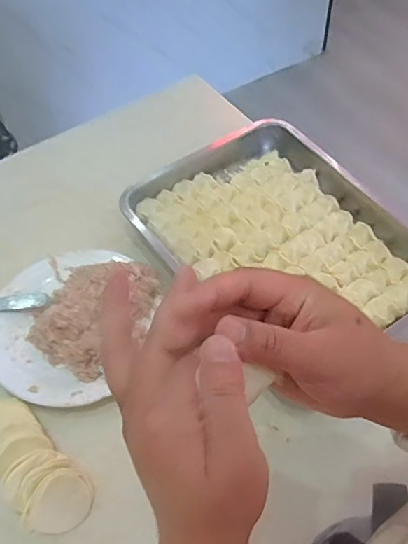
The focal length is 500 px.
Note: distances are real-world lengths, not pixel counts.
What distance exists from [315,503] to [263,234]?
358 millimetres

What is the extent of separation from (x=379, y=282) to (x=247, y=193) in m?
0.230

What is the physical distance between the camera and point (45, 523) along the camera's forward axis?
0.472m

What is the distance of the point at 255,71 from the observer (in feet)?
7.113

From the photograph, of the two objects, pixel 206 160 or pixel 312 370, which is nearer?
pixel 312 370

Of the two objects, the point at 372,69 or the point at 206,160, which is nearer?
the point at 206,160

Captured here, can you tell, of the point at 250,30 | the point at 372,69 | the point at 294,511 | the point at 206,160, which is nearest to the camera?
the point at 294,511

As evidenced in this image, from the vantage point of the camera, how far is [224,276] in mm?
246

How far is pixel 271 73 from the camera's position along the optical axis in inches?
86.86

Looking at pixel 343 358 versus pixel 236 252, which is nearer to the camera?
pixel 343 358

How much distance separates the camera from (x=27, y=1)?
1.599 m

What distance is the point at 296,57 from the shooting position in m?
2.272

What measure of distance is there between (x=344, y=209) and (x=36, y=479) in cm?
51.9

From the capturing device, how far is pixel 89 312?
2.013ft

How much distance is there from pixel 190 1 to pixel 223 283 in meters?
1.838

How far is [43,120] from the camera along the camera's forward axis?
6.061 ft

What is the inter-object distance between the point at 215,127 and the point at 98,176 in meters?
0.212

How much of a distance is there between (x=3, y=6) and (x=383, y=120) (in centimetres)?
137.7

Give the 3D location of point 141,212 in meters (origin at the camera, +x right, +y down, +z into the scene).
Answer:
(-0.086, -0.079, 0.723)

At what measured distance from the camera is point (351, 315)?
0.861 ft

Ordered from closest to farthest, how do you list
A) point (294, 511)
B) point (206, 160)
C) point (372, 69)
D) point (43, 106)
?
point (294, 511), point (206, 160), point (43, 106), point (372, 69)

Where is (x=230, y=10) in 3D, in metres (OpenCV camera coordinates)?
(0.102, -0.919, 1.955)

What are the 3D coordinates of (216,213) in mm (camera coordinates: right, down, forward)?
(19, -78, 719)
